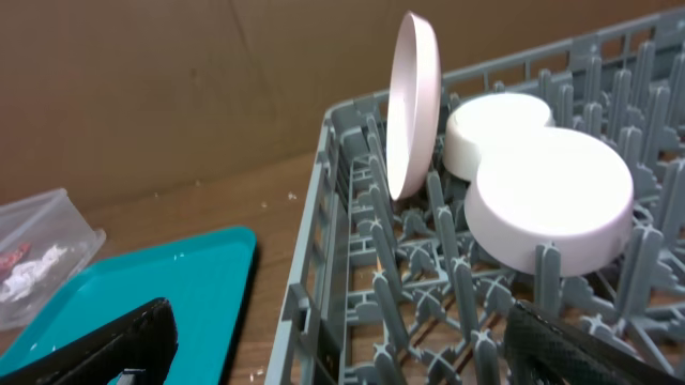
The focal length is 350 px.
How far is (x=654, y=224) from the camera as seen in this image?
25.9cm

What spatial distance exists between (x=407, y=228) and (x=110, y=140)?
0.591 m

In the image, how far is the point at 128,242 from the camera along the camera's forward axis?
0.579 meters

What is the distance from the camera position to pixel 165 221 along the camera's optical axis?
597mm

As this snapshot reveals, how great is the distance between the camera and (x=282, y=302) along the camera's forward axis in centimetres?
36.5

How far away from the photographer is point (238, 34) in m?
0.539

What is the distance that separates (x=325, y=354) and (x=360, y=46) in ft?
1.502

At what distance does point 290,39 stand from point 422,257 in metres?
0.403

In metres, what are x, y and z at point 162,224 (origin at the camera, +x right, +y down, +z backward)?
(-0.306, 0.058, -0.597)

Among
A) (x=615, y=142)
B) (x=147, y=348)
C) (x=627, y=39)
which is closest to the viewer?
(x=147, y=348)

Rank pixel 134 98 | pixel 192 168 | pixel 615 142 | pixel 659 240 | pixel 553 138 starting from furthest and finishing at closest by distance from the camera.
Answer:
pixel 192 168 → pixel 134 98 → pixel 615 142 → pixel 553 138 → pixel 659 240

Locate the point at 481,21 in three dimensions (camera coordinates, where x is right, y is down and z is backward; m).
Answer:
(0.215, -0.257, -0.524)

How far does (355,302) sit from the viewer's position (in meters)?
0.319

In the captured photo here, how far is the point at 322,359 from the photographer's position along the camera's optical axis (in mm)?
242

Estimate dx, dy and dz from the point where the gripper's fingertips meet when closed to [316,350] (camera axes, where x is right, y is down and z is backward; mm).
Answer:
(-15, 73, -139)

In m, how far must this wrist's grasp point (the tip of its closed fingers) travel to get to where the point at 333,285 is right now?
0.205

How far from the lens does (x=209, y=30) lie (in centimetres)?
53.6

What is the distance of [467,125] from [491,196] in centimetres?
12.0

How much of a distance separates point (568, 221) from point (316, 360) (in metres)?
0.191

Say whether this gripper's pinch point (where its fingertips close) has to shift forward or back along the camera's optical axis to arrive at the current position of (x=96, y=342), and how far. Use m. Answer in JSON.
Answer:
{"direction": "back", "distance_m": 0.027}

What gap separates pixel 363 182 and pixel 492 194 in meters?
0.233

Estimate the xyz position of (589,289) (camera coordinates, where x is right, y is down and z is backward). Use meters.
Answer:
(0.179, 0.071, -0.247)

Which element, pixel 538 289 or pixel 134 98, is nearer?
pixel 538 289

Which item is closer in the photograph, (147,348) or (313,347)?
(147,348)

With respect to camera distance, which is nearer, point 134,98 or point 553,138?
point 553,138

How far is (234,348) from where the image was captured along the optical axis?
0.334m

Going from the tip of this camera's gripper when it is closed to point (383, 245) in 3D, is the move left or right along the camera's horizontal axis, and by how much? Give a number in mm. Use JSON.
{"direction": "right", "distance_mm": 36}
